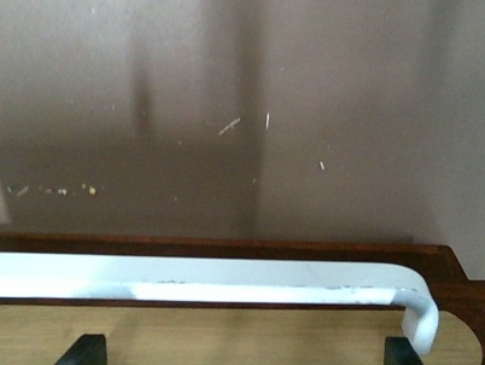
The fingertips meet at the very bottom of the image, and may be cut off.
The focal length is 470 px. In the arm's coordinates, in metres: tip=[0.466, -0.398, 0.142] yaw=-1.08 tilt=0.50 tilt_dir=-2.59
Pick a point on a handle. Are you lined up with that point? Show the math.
Handle: at (179, 282)
Where the gripper would land: (250, 139)
Gap right in the picture ≈ -0.021 m
Gap up in the picture ≈ 0.029 m (measured in the arm's xy plane; from this camera angle, the point appears below the landing spot)
Picture right, in the arm's axes = (cos(yaw), sin(yaw)) = (cos(-1.08), sin(-1.08)) = (0.471, -0.882)
Picture up, in the arm's axes = (-sin(yaw), cos(yaw)) = (0.882, 0.471)
Move = gap right × picture right + gap up × picture up = -0.021 × (0.471, -0.882) + 0.029 × (0.882, 0.471) = (0.016, 0.032) m
Target = tip + move = (0.466, -0.398) + (0.016, 0.032) = (0.482, -0.366) m
Distance to move = √(0.016² + 0.032²) = 0.036 m
Lined up (within 0.02 m)? 0.036 ≥ 0.02, so no
